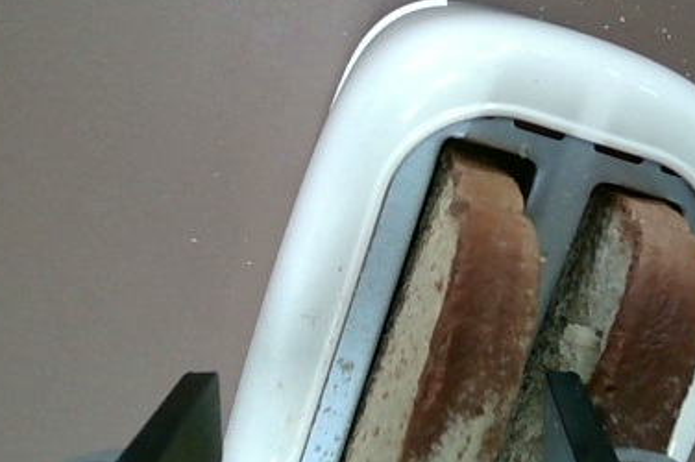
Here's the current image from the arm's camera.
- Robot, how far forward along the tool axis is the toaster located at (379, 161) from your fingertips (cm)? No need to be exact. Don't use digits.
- Two centimetres
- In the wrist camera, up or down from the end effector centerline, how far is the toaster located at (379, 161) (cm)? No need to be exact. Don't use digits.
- Up five centimetres
